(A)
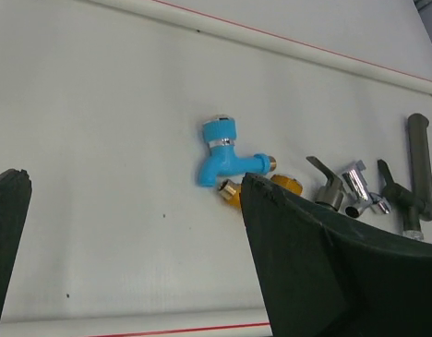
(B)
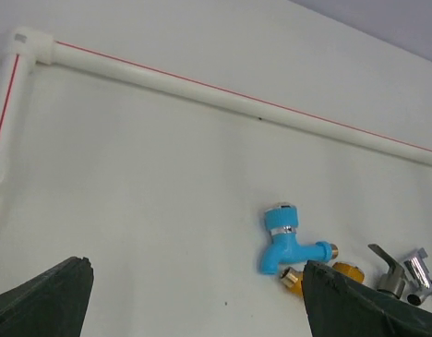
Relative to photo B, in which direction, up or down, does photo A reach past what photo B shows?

down

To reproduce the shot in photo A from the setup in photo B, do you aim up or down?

down

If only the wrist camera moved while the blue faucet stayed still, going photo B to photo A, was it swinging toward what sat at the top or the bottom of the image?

the bottom

